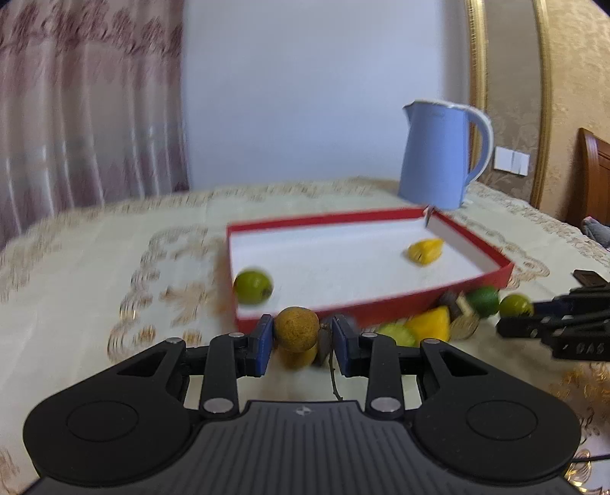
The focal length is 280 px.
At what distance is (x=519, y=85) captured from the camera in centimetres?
72.5

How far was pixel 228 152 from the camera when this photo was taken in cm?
123.2

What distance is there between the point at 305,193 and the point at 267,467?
0.592 meters

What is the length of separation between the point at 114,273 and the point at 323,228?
0.290m

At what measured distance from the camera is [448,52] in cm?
82.4

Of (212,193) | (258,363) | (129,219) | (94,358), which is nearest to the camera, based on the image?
(258,363)

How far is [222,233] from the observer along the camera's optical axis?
0.417 meters

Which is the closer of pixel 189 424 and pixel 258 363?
pixel 189 424

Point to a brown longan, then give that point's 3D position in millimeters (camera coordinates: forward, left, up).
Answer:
(296, 328), at (140, 3, -38)

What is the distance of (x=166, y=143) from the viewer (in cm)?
115.5

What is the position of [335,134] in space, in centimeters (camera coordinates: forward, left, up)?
(113.8, -13.7, 50.2)

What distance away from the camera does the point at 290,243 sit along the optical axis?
0.383m

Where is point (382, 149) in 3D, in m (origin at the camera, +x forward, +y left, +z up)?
(1.125, -0.338, 0.442)

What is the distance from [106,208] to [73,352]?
1.501 feet

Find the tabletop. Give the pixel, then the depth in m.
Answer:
(76, 289), 0.267 m

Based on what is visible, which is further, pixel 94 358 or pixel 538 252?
pixel 538 252

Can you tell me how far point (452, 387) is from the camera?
0.062 metres

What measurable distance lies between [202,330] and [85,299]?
16.3 centimetres

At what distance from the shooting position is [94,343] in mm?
201
